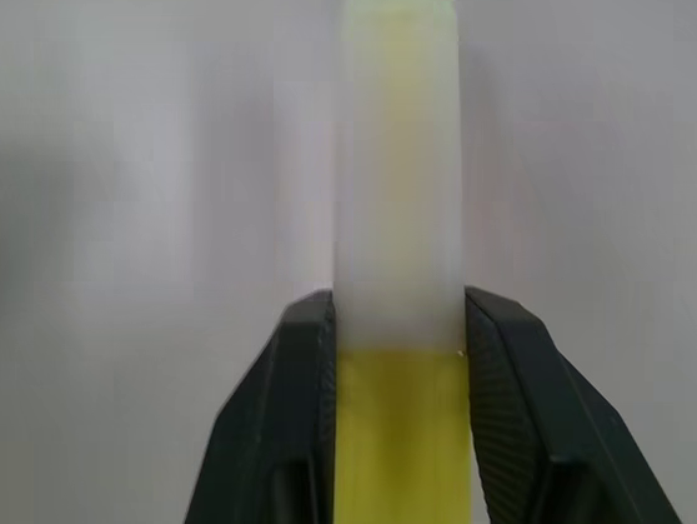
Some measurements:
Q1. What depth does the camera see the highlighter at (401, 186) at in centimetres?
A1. 8.8 cm

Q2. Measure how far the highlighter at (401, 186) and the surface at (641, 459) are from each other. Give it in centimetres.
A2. 5.4 cm

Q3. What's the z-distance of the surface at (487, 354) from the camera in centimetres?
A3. 7.4 cm

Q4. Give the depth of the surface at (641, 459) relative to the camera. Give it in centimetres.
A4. 6.0 cm

